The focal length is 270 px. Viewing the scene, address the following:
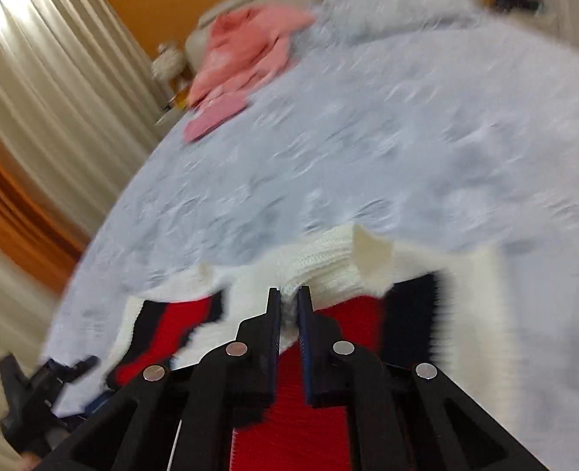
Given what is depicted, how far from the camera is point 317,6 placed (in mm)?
949

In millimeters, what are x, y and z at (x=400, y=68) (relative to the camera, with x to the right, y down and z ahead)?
(280, -418, 540)

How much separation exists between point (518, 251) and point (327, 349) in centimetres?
23.4

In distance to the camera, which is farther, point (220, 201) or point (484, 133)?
point (220, 201)

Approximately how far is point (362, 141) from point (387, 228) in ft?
0.611

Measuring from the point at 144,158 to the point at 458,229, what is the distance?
1931mm

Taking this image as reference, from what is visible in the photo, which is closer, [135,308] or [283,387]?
[283,387]

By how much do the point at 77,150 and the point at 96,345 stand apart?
1.386 metres

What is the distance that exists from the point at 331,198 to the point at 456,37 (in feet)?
2.679

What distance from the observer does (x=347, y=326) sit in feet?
0.669

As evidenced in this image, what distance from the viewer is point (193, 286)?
0.339 meters

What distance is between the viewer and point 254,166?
501 mm

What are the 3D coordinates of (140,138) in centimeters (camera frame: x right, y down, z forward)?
(-107.4, -69.5, 162.4)

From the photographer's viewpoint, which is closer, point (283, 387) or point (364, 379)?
point (364, 379)

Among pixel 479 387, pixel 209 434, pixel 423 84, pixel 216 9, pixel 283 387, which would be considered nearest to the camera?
pixel 209 434

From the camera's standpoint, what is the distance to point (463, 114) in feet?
1.105

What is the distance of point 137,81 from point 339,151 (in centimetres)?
205.8

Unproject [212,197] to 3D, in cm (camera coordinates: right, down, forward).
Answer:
(-14.9, -7.4, 50.0)

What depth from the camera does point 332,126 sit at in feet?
1.546

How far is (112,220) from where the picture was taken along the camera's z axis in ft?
2.419

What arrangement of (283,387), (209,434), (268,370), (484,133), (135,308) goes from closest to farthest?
1. (209,434)
2. (268,370)
3. (283,387)
4. (484,133)
5. (135,308)

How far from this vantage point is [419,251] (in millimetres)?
239

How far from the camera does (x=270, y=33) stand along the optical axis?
94.8 cm
